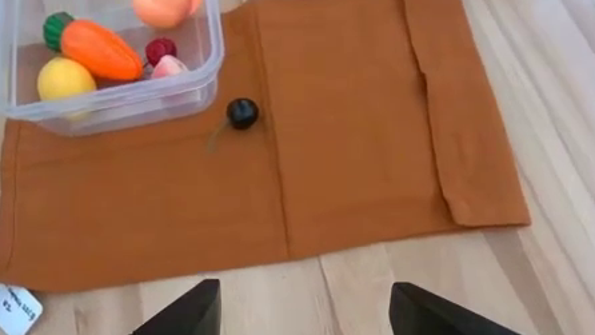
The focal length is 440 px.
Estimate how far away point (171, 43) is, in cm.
35.9
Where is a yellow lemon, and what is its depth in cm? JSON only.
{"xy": [64, 79], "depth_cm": 32.5}
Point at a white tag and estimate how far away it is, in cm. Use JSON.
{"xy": [12, 310], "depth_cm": 31.4}
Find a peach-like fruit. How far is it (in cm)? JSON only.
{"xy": [166, 3], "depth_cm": 35.1}
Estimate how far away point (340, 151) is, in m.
0.335
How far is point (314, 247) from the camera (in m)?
0.316
